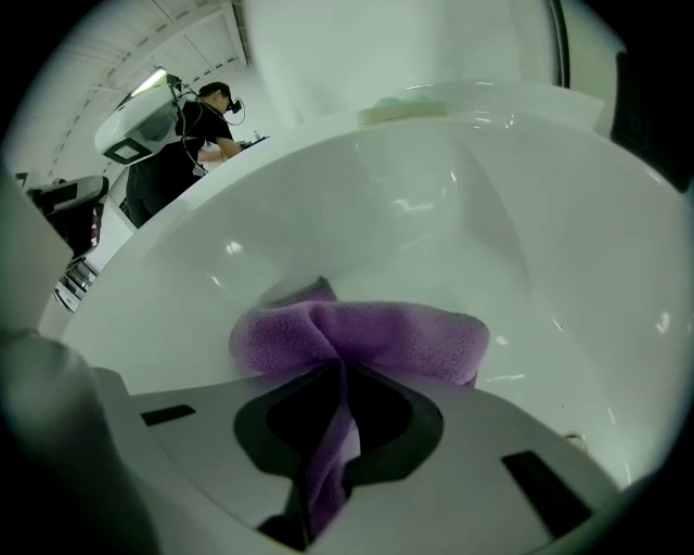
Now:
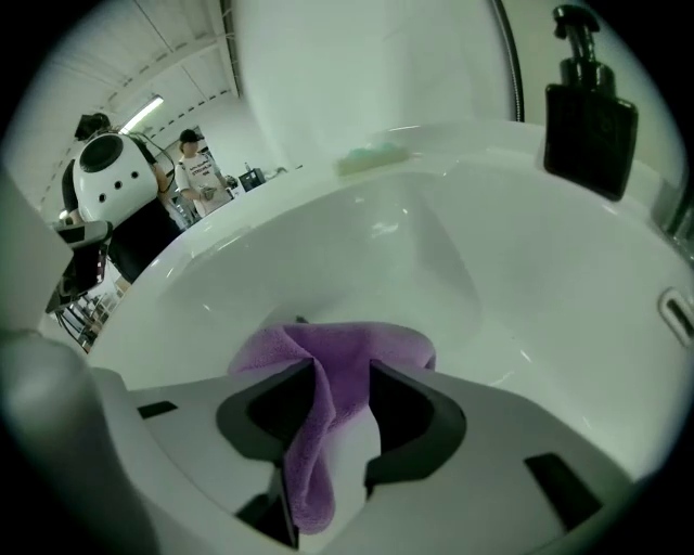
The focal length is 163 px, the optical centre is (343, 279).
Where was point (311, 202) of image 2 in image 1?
[336, 143]
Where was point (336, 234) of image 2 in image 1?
[365, 187]
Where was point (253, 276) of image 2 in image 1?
[258, 236]
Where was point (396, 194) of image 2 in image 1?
[439, 146]
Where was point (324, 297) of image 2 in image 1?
[345, 265]
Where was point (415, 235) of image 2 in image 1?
[459, 198]
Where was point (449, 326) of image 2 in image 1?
[491, 310]
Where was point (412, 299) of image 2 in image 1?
[450, 274]
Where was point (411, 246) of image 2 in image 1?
[452, 211]
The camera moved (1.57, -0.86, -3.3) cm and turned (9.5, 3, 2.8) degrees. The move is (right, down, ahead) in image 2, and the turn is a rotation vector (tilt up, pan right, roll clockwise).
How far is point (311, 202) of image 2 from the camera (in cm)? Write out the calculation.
In image 1: (336, 143)
Lens distortion: too large to triangulate
Depth by eye: about 15.5 cm
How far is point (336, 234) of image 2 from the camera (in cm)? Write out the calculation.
In image 1: (365, 187)
Lens distortion: too large to triangulate
Depth by eye: about 17.2 cm
